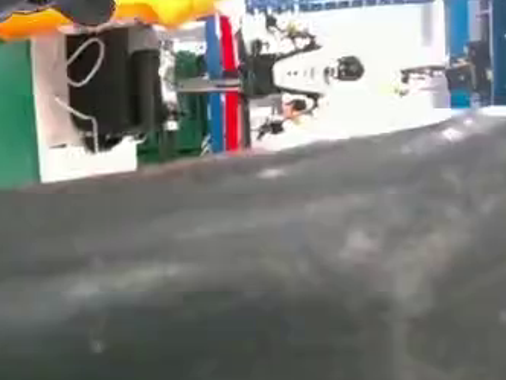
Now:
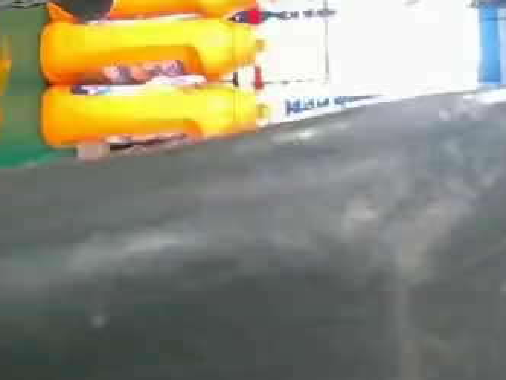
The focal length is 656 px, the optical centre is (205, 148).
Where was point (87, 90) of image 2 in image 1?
out of view
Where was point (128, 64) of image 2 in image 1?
out of view
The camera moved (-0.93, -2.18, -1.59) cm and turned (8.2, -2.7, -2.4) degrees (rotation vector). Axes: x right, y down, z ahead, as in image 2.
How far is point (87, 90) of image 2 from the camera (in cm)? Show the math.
Same point in image 1: out of view, so can't triangulate
Depth by eye ~ 79.7 cm
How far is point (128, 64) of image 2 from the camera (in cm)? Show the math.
Same point in image 1: out of view, so can't triangulate
Depth by eye ~ 74.8 cm
